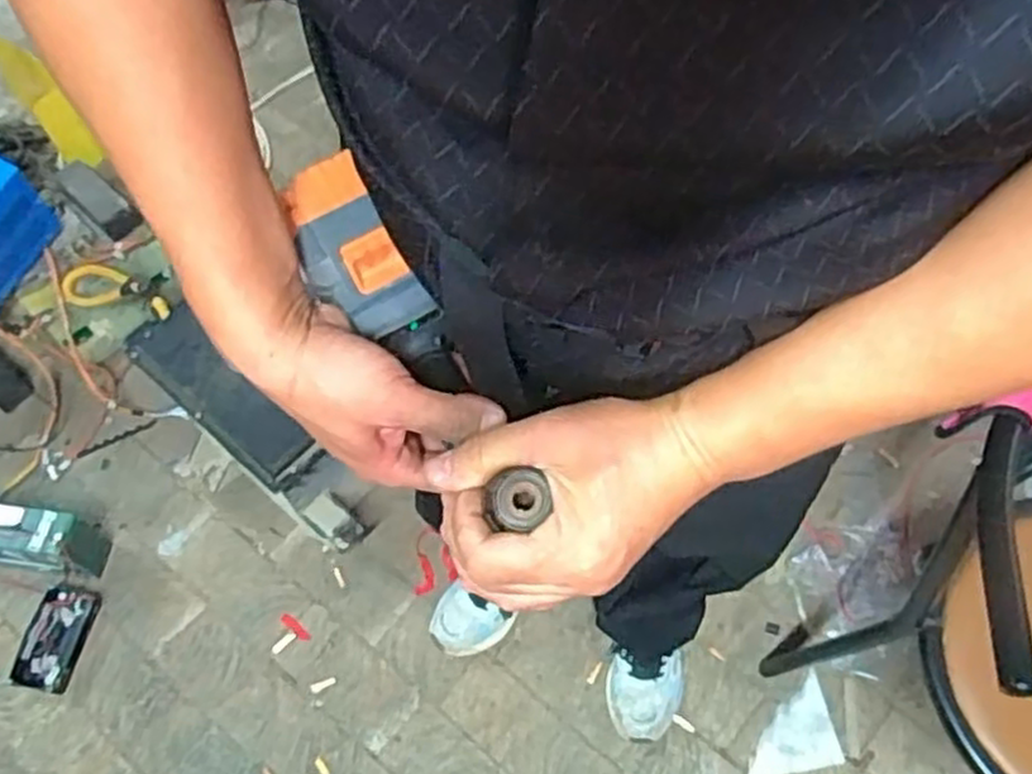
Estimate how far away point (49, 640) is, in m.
1.272
